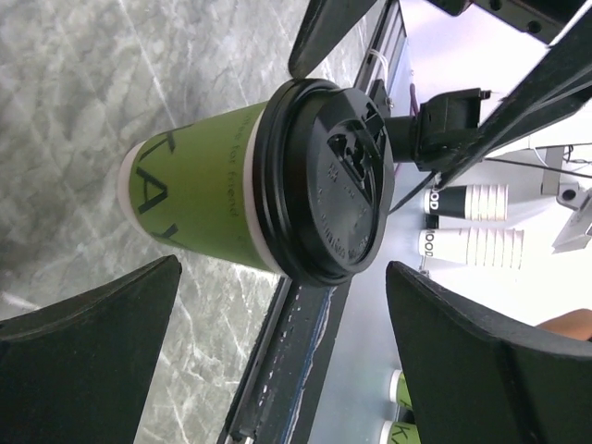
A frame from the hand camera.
Test item: indicate whether the black lid at x=324, y=175 is located left or right of the gripper.
right
After going 9 millimetres forward, am I still short of the black lid at x=324, y=175? (yes/no)
Yes.
how far from the cup at x=278, y=185 are the gripper tips right now
Use mm. Number only.
39
